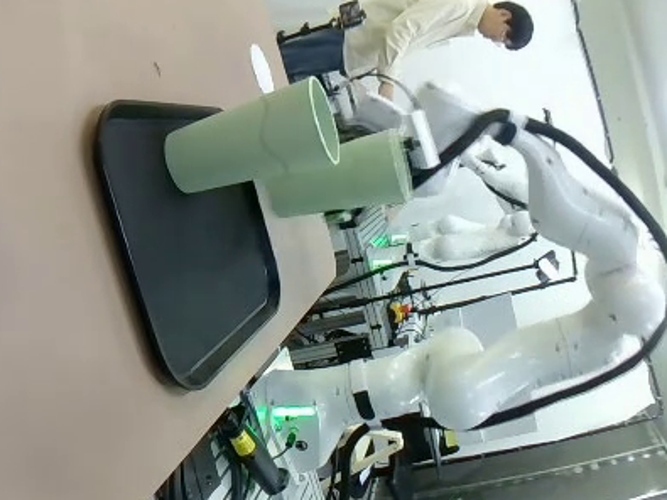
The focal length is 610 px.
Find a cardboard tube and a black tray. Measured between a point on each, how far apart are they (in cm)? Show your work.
Cardboard tube: pixel (277, 135), depth: about 52.2 cm
Black tray: pixel (195, 252), depth: about 61.0 cm
Offset in the image plane: about 12.6 cm
Depth offset = 61.0 - 52.2 = 8.8 cm
Total distance = sqrt(offset in the image plane^2 + depth offset^2) = sqrt(12.6^2 + 8.8^2) = 15.4 cm
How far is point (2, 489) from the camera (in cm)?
30.2
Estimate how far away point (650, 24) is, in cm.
299.5
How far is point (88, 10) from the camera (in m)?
0.481
